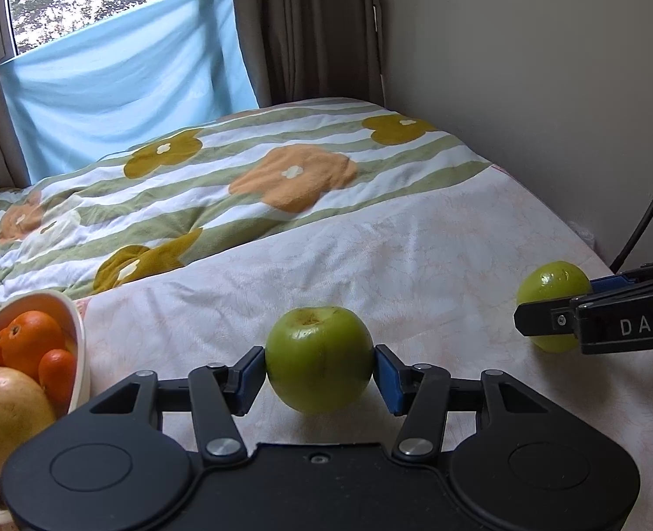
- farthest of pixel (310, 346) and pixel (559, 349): pixel (559, 349)
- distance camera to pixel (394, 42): 1037 mm
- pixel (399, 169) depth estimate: 687 mm
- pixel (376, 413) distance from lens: 161 mm
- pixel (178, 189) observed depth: 718 mm
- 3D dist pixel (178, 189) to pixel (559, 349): 788 mm
